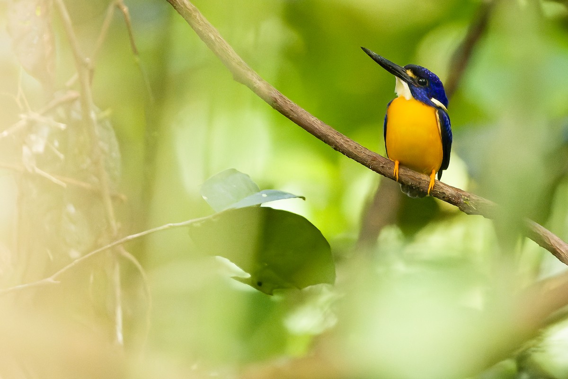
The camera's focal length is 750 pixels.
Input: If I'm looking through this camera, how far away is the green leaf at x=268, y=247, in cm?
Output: 45.3 cm
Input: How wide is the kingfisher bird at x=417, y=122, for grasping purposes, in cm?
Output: 5.1 cm
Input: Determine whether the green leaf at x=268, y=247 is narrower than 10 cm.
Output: Yes
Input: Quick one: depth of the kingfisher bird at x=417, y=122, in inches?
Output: 23.3 in
